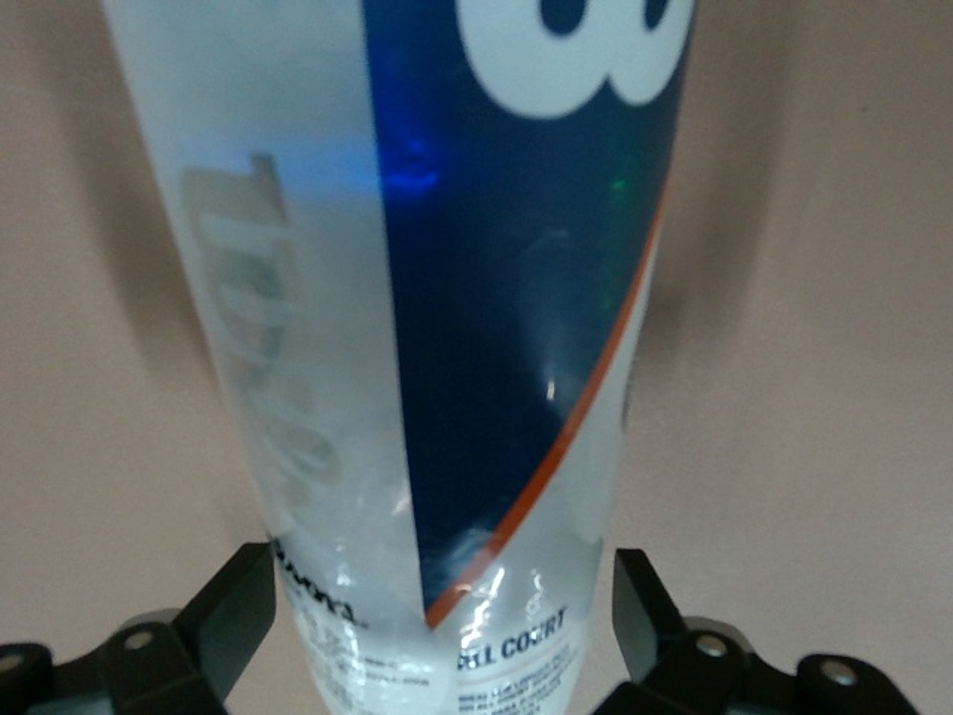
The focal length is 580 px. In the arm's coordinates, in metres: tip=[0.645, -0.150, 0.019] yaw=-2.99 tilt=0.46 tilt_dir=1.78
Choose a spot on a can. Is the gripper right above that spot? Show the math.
Can: at (445, 298)
Going straight down, the gripper lands at: (446, 514)
Gap right in the picture ≈ 0.007 m
Gap up in the picture ≈ 0.112 m
Picture right, in the arm's axes = (cos(yaw), sin(yaw)) = (cos(-2.99), sin(-2.99)) = (-0.989, -0.151)
Picture up, in the arm's axes = (-sin(yaw), cos(yaw)) = (0.151, -0.989)
Move = gap right × picture right + gap up × picture up = 0.007 × (-0.989, -0.151) + 0.112 × (0.151, -0.989) = (0.010, -0.112) m
Goal = tip + move = (0.645, -0.150) + (0.010, -0.112) = (0.655, -0.262) m
Distance to move = √(0.010² + (-0.112)²) = 0.112 m
Lined up (within 0.02 m)? 0.112 ≥ 0.02, so no
